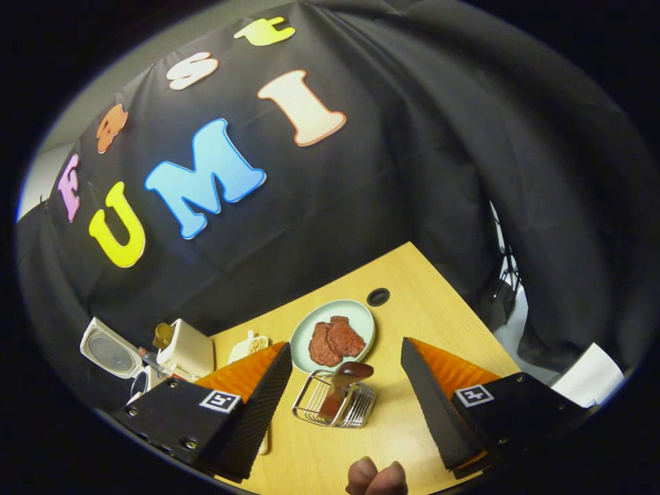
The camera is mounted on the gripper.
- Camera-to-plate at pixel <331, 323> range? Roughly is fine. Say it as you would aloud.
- forty-four centimetres
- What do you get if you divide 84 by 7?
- Dividing 84 by 7 gives 12.
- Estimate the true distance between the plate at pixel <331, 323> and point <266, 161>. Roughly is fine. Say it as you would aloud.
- fifty-one centimetres
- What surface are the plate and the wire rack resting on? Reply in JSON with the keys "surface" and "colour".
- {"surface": "wooden table", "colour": "light yellowish-brown"}
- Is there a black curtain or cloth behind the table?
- Yes, there is.
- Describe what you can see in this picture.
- A two-jawed gripper reaches over a table with a plate of what looks like meat and a small wire rack, while colourful letters hang on a dark cloth behind it.
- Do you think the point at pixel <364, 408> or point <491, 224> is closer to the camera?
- the point at pixel <364, 408>
